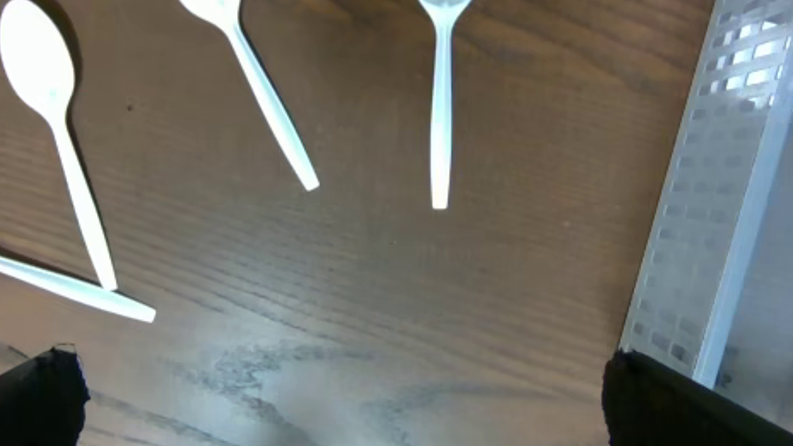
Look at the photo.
Give the along-axis distance from the fingertip plane to the white spoon at 35,55. (Unit: cm) Answer in JSON. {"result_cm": 23.5}
What planar nudge makes the fingers point straight at the white spoon at 35,55? (Unit: cm) Answer in JSON. Positive means right and down. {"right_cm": -16.8, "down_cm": -0.2}
